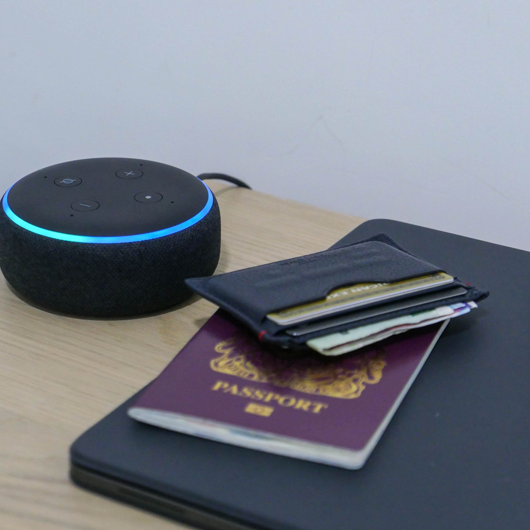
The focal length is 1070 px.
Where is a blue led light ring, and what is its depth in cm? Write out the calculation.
Pixel: (105, 239)
Edges: (14, 222), (211, 209)
Apparent size = √((211 − 14)² + (222 − 209)²) = 197 px
Actual size ≈ 8.5 cm
Depth = focal length × actual size / apparent size = 1070 × 8.5 / 197 = 46.2 cm
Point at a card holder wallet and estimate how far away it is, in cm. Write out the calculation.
Pixel: (317, 283)
Edges: (196, 292), (486, 292)
Apparent size = 486 − 196 = 290 px
Actual size ≈ 11.8 cm
Depth = focal length × actual size / apparent size = 1070 × 11.8 / 290 = 43.5 cm
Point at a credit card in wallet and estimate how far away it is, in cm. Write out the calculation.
Pixel: (357, 299)
Edges: (269, 318), (453, 277)
Apparent size = √((453 − 269)² + (318 − 277)²) = 189 px
Actual size ≈ 7.4 cm
Depth = focal length × actual size / apparent size = 1070 × 7.4 / 189 = 41.9 cm
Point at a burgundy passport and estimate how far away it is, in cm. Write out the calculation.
Pixel: (284, 393)
Edges: (140, 396), (407, 390)
Apparent size = √((407 − 140)² + (396 − 390)²) = 267 px
Actual size ≈ 9.8 cm
Depth = focal length × actual size / apparent size = 1070 × 9.8 / 267 = 39.3 cm
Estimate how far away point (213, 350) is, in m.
0.418
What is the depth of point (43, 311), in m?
0.482
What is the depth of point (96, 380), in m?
0.432
